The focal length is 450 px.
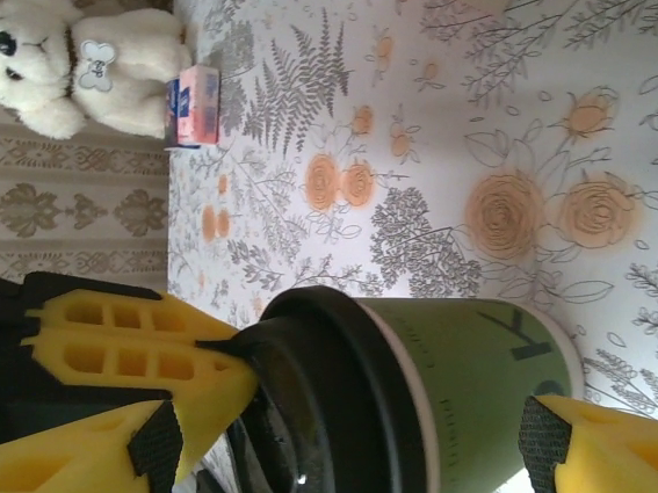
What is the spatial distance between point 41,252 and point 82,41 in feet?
0.899

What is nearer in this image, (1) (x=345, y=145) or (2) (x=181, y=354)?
(2) (x=181, y=354)

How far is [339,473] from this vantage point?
0.102 meters

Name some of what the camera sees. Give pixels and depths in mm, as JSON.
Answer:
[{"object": "green cup", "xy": [469, 398], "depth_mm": 121}]

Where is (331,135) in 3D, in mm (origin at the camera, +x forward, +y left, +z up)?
(311, -2, 76)

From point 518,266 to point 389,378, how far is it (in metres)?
0.115

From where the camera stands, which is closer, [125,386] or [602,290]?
[125,386]

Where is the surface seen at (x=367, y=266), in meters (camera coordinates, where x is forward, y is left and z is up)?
(0.284, -0.024, -0.012)

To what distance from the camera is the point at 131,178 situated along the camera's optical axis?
64.8cm

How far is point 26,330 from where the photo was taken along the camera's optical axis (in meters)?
0.120

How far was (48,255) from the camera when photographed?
0.601m

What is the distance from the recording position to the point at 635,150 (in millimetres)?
159

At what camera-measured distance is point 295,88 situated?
0.348m

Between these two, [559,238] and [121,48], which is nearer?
[559,238]

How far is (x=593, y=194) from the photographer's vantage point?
6.76 inches

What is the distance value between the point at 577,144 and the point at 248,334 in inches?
5.74

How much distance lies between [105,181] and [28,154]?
91mm

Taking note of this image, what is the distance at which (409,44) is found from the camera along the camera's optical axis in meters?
0.250
